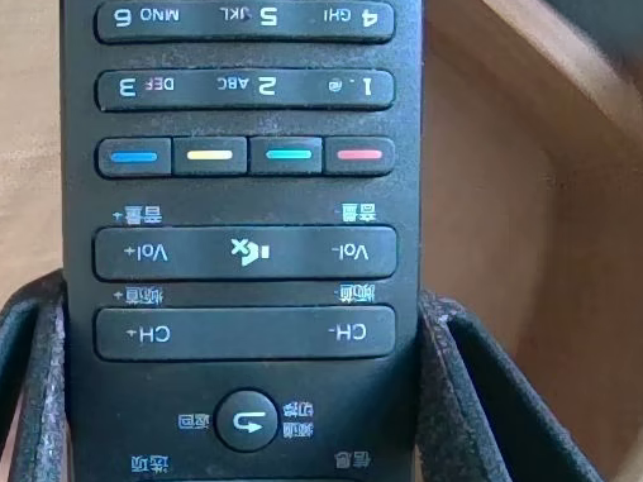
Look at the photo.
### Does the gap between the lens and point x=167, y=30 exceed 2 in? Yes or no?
yes

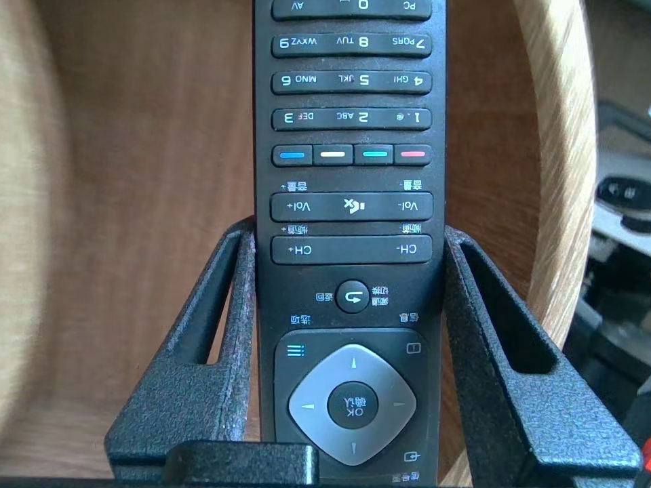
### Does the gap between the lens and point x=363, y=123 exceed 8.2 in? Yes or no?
no

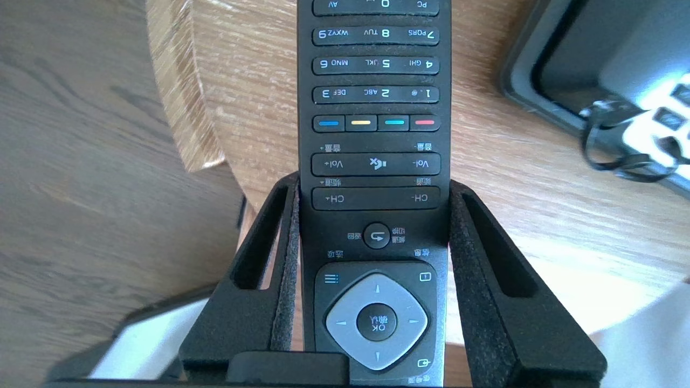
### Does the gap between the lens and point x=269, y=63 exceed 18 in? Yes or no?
no

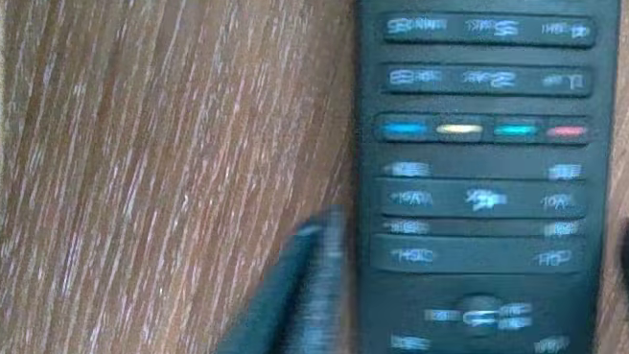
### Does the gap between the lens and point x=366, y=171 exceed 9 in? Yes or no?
no

